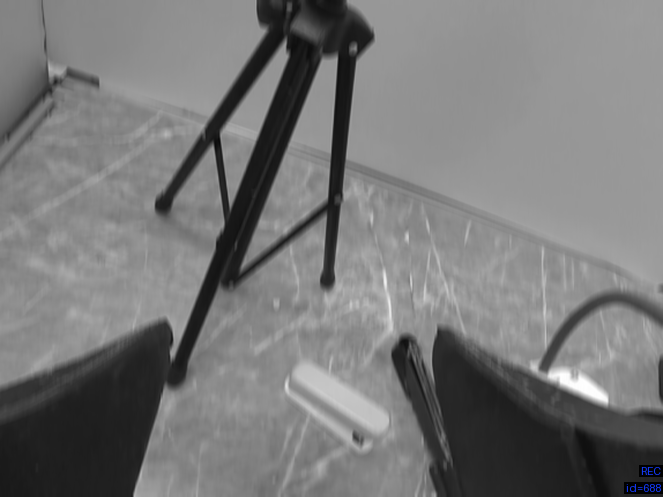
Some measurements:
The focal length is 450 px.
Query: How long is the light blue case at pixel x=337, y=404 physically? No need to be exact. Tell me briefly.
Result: Somewhere around 102mm.
